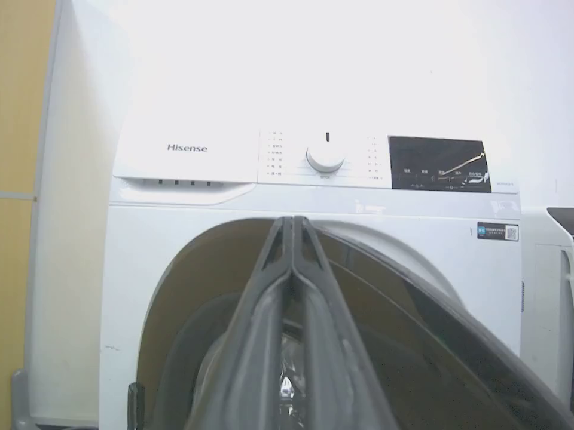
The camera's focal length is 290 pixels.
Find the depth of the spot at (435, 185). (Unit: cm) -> Approximately 43.7 centimetres
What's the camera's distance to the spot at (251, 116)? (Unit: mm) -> Approximately 445 millimetres
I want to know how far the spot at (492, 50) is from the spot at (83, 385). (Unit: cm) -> Approximately 169.1 centimetres
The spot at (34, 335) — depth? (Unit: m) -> Approximately 0.906 metres
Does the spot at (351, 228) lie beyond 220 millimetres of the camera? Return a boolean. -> True
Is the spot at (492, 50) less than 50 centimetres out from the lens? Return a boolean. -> False
